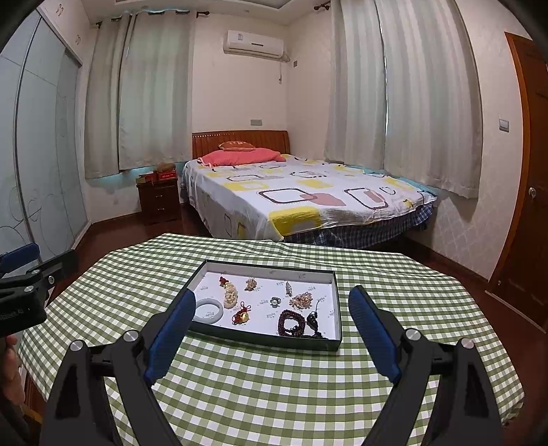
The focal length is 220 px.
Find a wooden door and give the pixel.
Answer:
(540, 202)

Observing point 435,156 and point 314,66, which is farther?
point 314,66

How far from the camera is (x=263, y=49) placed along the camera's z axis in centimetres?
224.4

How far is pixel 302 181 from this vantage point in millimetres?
1306

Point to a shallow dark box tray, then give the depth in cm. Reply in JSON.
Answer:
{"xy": [330, 344], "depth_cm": 30.8}

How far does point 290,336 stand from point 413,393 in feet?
1.106

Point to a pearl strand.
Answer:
(230, 295)

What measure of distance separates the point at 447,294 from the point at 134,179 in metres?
2.788

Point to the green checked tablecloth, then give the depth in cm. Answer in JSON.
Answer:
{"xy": [277, 379], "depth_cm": 27.0}

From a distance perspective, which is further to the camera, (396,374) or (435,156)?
(435,156)

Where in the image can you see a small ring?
(275, 302)

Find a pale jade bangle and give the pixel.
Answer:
[209, 310]

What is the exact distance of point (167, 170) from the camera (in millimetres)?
2089

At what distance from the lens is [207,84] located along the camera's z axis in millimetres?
2219

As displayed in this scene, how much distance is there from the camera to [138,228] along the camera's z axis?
2035 mm

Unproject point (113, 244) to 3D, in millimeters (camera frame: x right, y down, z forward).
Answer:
(-1542, 191, 1674)

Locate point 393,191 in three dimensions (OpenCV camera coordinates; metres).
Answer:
(0.798, -0.217, 1.286)

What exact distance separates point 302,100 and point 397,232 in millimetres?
2177

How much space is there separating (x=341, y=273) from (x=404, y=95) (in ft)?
5.404

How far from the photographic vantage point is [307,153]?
2.695m

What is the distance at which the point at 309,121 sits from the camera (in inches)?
99.92

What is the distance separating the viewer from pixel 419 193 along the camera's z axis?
1.330 m

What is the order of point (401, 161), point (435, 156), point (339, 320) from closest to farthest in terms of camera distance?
1. point (339, 320)
2. point (435, 156)
3. point (401, 161)
